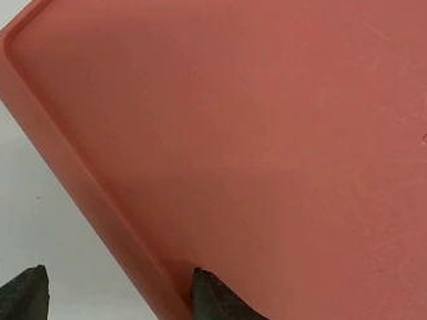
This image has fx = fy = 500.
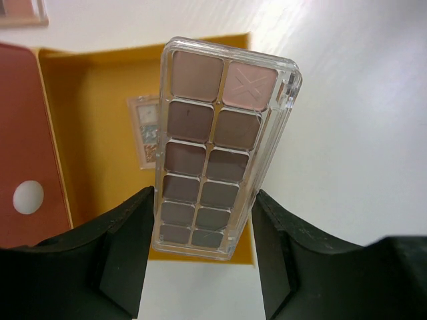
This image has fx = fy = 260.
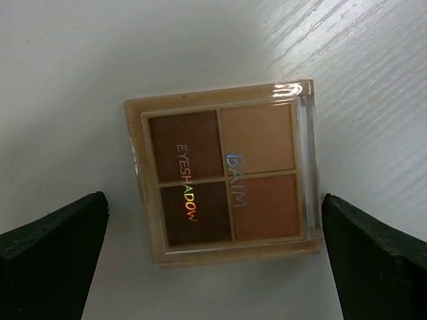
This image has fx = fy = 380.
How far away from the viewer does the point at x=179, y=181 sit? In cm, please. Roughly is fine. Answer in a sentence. The point at x=179, y=181 sits about 14 centimetres away.
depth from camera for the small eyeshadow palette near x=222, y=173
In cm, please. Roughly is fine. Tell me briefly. About 14 centimetres from the camera.
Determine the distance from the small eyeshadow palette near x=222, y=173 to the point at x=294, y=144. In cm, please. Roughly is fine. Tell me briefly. About 3 centimetres.
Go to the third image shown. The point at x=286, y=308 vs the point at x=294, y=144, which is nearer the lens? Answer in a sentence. The point at x=294, y=144 is closest.
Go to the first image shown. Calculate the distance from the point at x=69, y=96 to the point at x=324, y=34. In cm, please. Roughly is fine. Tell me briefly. Looks like 7 centimetres.
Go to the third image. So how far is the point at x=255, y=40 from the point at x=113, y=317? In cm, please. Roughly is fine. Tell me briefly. 13 centimetres or so.
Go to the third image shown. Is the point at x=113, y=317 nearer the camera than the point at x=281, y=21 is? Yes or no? No.
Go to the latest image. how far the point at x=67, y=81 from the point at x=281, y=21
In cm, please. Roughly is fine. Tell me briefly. About 8 centimetres, straight-line.
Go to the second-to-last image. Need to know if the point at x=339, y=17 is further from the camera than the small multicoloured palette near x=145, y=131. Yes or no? No.
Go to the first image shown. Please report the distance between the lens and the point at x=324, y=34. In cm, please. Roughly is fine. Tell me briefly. 15 centimetres, roughly.
